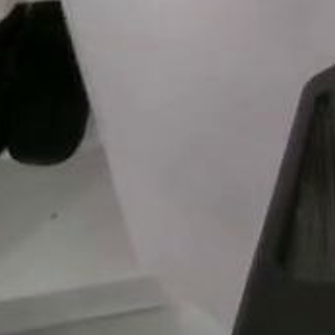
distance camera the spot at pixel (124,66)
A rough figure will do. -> Estimated at 0.45 m.
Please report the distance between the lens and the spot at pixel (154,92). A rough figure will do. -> The spot at pixel (154,92) sits about 0.45 m away.
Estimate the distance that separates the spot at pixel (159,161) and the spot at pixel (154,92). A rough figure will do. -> About 0.11 m, straight-line.
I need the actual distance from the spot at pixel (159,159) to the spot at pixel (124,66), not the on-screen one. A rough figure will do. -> It's about 0.12 m.
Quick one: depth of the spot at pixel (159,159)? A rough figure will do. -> Roughly 0.55 m from the viewpoint.
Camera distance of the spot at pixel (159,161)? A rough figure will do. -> Somewhere near 0.55 m.
